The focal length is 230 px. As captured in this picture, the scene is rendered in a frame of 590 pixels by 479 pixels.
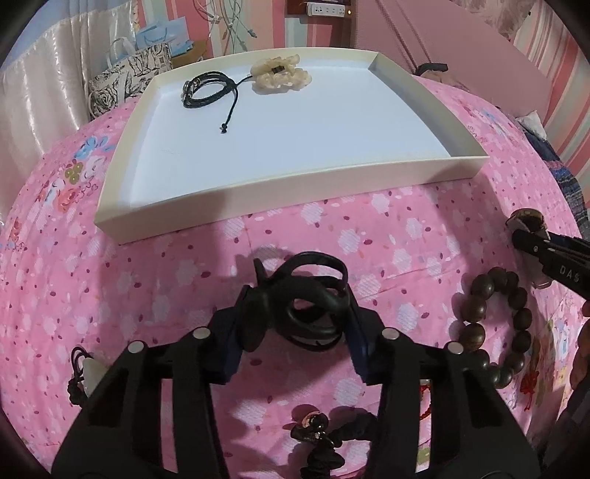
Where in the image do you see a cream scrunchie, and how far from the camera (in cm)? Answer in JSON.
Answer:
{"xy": [280, 75], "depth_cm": 21.4}

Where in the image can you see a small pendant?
(86, 372)

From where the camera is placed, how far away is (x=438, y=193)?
0.162 metres

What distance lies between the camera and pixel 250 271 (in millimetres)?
129

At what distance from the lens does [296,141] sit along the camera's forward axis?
0.586 feet

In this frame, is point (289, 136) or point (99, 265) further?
point (289, 136)

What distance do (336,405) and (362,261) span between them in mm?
86

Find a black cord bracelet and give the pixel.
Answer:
(210, 89)

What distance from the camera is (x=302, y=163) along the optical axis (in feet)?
0.551

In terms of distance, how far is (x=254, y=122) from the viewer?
19.0 cm

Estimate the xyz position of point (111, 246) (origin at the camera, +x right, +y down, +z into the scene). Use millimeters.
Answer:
(-139, 9, 131)

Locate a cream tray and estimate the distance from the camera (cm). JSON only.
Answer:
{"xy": [280, 191], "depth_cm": 13.3}

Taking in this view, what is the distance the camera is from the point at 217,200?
0.124 meters

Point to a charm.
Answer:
(320,434)

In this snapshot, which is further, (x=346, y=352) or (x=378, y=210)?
(x=378, y=210)

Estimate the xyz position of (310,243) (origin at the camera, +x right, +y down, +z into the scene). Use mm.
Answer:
(10, 5, 139)

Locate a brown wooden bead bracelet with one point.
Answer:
(497, 324)

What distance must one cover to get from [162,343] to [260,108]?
0.216 meters

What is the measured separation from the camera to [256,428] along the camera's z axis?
87 millimetres

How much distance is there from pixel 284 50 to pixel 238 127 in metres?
0.153

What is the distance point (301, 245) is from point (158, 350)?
0.098 metres

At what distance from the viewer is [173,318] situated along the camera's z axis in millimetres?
114
